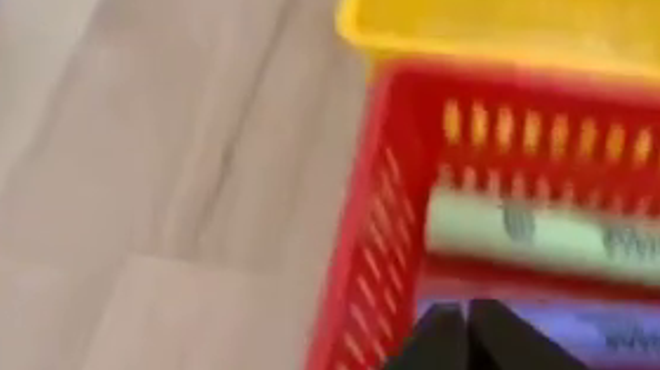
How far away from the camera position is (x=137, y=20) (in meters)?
0.278

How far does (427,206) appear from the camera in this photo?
8.51 inches

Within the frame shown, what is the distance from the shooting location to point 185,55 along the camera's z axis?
0.879ft

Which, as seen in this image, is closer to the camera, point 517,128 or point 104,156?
point 517,128

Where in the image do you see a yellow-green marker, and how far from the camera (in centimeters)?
[639, 250], 19.9 centimeters

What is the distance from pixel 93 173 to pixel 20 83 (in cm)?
4.8

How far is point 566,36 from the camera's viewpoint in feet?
0.840

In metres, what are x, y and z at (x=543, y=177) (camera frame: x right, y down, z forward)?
(0.059, -0.002, 0.206)

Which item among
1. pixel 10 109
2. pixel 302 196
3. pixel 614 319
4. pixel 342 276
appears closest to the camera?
pixel 342 276

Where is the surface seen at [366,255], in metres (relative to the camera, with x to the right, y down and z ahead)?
(0.009, 0.016, 0.174)

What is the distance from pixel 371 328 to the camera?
0.590 ft

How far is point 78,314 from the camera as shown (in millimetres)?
222

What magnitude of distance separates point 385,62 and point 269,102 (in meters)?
0.070

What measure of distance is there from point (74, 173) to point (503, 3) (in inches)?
6.07

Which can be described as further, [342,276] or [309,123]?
[309,123]

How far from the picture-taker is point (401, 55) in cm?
19.0

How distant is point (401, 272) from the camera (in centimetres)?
20.1

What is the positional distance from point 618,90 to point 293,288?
0.342 ft
